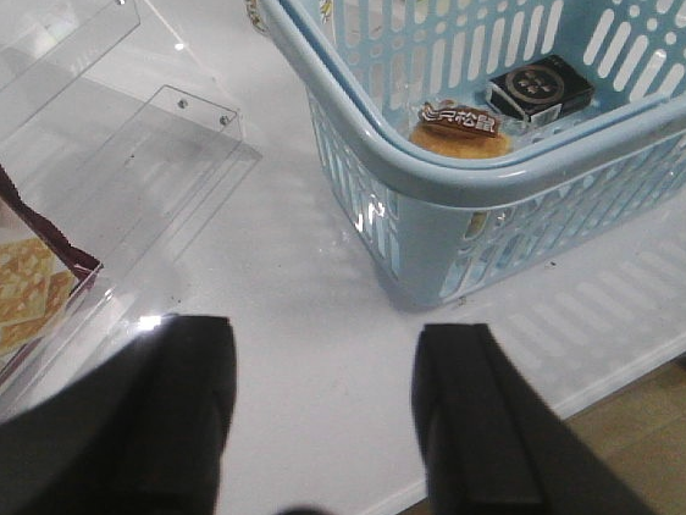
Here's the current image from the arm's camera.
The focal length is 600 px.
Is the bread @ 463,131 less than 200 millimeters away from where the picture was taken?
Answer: no
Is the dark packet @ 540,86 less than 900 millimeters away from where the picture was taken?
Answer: yes
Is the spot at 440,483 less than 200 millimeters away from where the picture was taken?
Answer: yes
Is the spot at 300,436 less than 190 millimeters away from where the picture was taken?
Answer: no
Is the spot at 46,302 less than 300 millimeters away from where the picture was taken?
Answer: no
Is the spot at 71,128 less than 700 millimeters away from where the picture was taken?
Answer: yes
